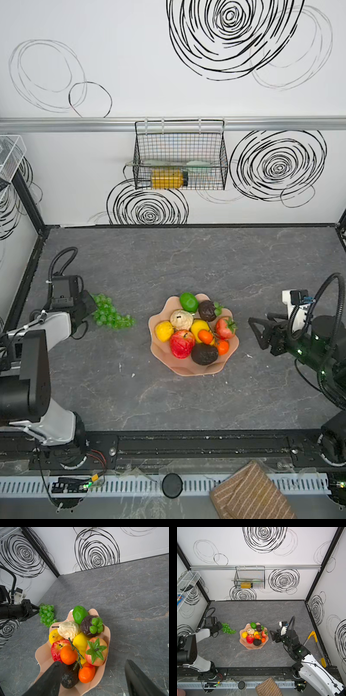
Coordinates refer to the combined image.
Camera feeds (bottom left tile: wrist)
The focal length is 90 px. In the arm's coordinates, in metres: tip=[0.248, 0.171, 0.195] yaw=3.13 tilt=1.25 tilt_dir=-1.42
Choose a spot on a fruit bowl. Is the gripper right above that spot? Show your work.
Fruit bowl: pixel (44, 655)
Going straight down, the gripper lands at: (125, 686)
Offset right in the image ~ -0.235 m
Offset up in the image ~ 0.084 m
Image right, in the arm's axes = (cos(yaw), sin(yaw)) = (cos(3.13), sin(3.13)) = (-1.000, 0.012)
Image up, in the arm's axes = (-sin(yaw), cos(yaw)) = (-0.012, -1.000)
Move = offset right * image right + offset up * image up = -0.235 * (-1.000, 0.012) + 0.084 * (-0.012, -1.000) = (0.234, -0.087) m
New position = tip + move = (0.248, 0.171) + (0.234, -0.087) = (0.482, 0.084) m
Distance to move = sqrt(0.234**2 + (-0.087)**2) = 0.250 m
Lined up (within 0.02 m)? 0.250 >= 0.02, so no
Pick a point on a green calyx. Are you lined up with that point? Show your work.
Green calyx: pixel (96, 653)
Going straight down, the gripper lands at: (125, 686)
Offset right in the image ~ -0.033 m
Offset up in the image ~ 0.047 m
Image right, in the arm's axes = (cos(yaw), sin(yaw)) = (cos(3.13), sin(3.13)) = (-1.000, 0.012)
Image up, in the arm's axes = (-sin(yaw), cos(yaw)) = (-0.012, -1.000)
Move = offset right * image right + offset up * image up = -0.033 * (-1.000, 0.012) + 0.047 * (-0.012, -1.000) = (0.032, -0.047) m
New position = tip + move = (0.248, 0.171) + (0.032, -0.047) = (0.280, 0.124) m
Distance to move = sqrt(0.032**2 + (-0.047)**2) = 0.057 m
Lined up (within 0.02 m)? 0.057 >= 0.02, so no
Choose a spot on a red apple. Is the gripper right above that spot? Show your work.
Red apple: pixel (56, 648)
Going straight down, the gripper lands at: (125, 686)
Offset right in the image ~ -0.164 m
Offset up in the image ~ 0.086 m
Image right, in the arm's axes = (cos(yaw), sin(yaw)) = (cos(3.13), sin(3.13)) = (-1.000, 0.012)
Image up, in the arm's axes = (-sin(yaw), cos(yaw)) = (-0.012, -1.000)
Move = offset right * image right + offset up * image up = -0.164 * (-1.000, 0.012) + 0.086 * (-0.012, -1.000) = (0.163, -0.088) m
New position = tip + move = (0.248, 0.171) + (0.163, -0.088) = (0.411, 0.083) m
Distance to move = sqrt(0.163**2 + (-0.088)**2) = 0.185 m
Lined up (within 0.02 m)? 0.185 >= 0.02, so no
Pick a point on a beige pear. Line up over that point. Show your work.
Beige pear: pixel (68, 629)
Going straight down, the gripper lands at: (125, 686)
Offset right in the image ~ -0.124 m
Offset up in the image ~ 0.131 m
Image right, in the arm's axes = (cos(yaw), sin(yaw)) = (cos(3.13), sin(3.13)) = (-1.000, 0.012)
Image up, in the arm's axes = (-sin(yaw), cos(yaw)) = (-0.012, -1.000)
Move = offset right * image right + offset up * image up = -0.124 * (-1.000, 0.012) + 0.131 * (-0.012, -1.000) = (0.122, -0.132) m
New position = tip + move = (0.248, 0.171) + (0.122, -0.132) = (0.370, 0.039) m
Distance to move = sqrt(0.122**2 + (-0.132)**2) = 0.180 m
Lined up already (within 0.02 m)? 0.180 >= 0.02, so no
